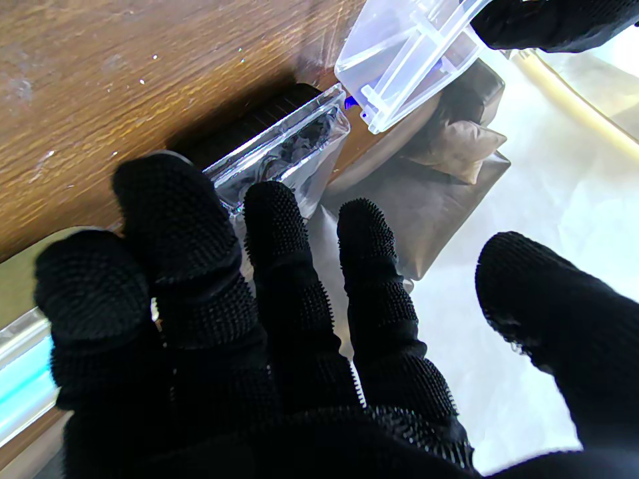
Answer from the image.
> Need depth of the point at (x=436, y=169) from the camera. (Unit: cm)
70cm
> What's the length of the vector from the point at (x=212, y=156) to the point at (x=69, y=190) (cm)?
8cm
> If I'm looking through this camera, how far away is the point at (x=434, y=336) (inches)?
21in
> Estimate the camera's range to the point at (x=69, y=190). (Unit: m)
0.18m
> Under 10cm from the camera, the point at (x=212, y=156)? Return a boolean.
false
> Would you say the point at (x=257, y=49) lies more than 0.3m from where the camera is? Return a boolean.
false
